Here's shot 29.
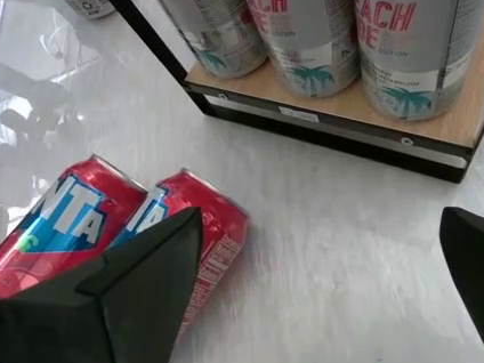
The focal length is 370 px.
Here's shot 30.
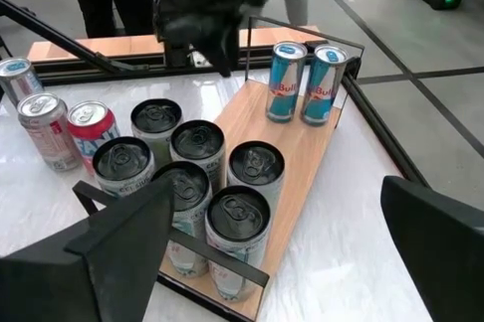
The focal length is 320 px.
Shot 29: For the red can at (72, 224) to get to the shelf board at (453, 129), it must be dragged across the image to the right.
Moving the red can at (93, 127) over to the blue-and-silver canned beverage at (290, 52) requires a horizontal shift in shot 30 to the right.
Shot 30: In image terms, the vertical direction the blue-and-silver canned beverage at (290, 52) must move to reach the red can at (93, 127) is down.
